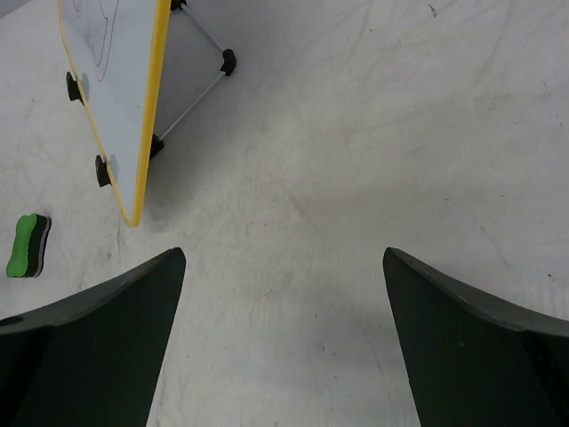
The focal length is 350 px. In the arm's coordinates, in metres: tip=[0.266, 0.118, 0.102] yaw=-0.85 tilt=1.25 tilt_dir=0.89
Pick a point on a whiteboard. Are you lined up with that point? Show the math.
Whiteboard: at (113, 37)
Where the gripper would land if it went straight down: (347, 285)
Error right in the picture ≈ -0.131 m
Error up in the picture ≈ 0.172 m
Picture right, in the arm's axes = (cos(yaw), sin(yaw)) = (cos(-0.85), sin(-0.85)) = (0.660, -0.751)
Picture up, in the arm's axes = (-sin(yaw), cos(yaw)) = (0.751, 0.660)
Move = error right × picture right + error up × picture up = -0.131 × (0.660, -0.751) + 0.172 × (0.751, 0.660) = (0.043, 0.212) m
Target = tip + move = (0.266, 0.118) + (0.043, 0.212) = (0.309, 0.330) m
Distance to move = √(0.043² + 0.212²) = 0.216 m
Lined up (within 0.02 m)? 0.216 ≥ 0.02, so no
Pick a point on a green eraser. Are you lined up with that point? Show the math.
Green eraser: at (32, 227)
Where the gripper would land if it went straight down: (347, 285)
Error right in the picture ≈ -0.358 m
Error up in the picture ≈ 0.084 m
Picture right, in the arm's axes = (cos(yaw), sin(yaw)) = (cos(-0.85), sin(-0.85)) = (0.660, -0.751)
Picture up, in the arm's axes = (-sin(yaw), cos(yaw)) = (0.751, 0.660)
Move = error right × picture right + error up × picture up = -0.358 × (0.660, -0.751) + 0.084 × (0.751, 0.660) = (-0.173, 0.324) m
Target = tip + move = (0.266, 0.118) + (-0.173, 0.324) = (0.093, 0.442) m
Distance to move = √((-0.173)² + 0.324²) = 0.367 m
Lined up (within 0.02 m)? 0.367 ≥ 0.02, so no
